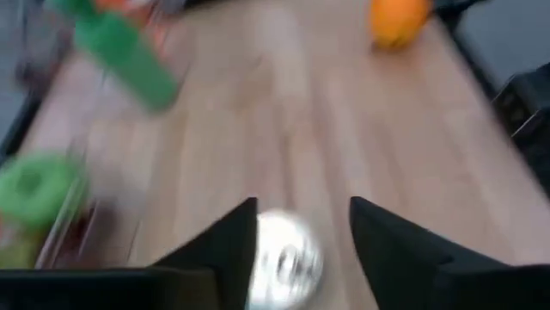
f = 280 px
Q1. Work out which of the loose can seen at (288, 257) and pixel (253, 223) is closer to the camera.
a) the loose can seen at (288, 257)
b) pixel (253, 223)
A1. b

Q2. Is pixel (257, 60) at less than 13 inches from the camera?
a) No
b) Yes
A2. a

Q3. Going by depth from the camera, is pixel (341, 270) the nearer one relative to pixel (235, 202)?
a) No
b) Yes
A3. b

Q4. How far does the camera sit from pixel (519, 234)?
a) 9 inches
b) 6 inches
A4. a

